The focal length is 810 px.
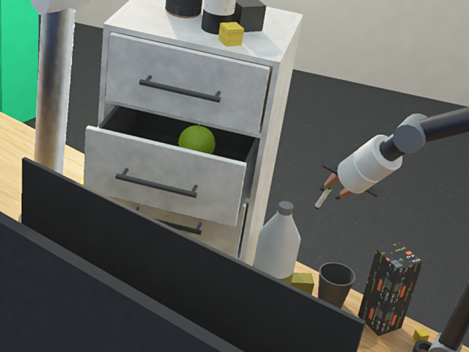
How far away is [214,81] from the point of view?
152.1cm

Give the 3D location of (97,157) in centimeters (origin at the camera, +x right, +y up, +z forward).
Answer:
(-26.0, 3.6, 154.0)

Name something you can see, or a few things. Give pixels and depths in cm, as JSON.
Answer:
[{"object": "cup", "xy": [335, 283], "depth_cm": 190.0}, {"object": "cube", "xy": [231, 34], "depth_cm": 150.5}]

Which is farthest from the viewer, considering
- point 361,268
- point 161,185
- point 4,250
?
point 361,268

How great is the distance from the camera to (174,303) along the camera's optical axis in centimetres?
125.0

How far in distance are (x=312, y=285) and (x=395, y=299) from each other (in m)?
0.195

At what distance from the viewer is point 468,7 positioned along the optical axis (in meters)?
4.315

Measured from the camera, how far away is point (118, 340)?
3.723ft

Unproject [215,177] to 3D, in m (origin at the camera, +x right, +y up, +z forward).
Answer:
(-0.036, -0.002, 1.503)

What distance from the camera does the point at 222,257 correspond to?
45.66 inches

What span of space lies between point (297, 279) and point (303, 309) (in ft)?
2.461

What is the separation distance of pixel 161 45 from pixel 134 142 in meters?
0.189

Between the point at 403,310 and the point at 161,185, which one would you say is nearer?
the point at 161,185

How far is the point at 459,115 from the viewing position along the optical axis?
4.490ft

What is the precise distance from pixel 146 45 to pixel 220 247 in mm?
457

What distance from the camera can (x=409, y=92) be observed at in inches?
181.63

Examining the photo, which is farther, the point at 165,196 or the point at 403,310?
the point at 403,310

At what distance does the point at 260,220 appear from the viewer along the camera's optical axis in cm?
189.4
